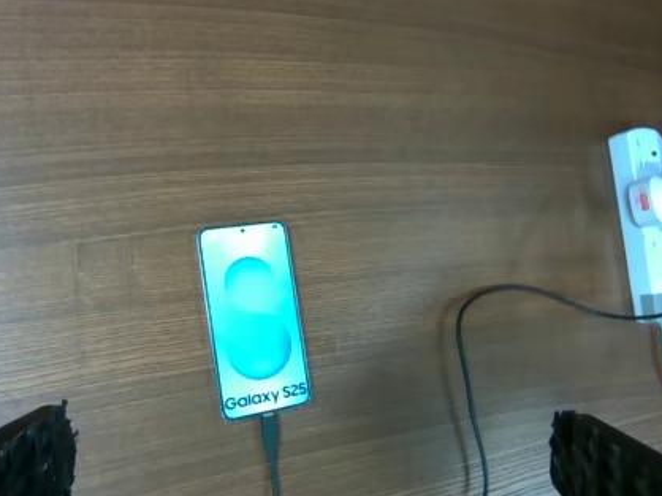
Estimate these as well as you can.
Is the phone positioned less than 10 centimetres from the arm's fingertips? Reply YES or NO.
NO
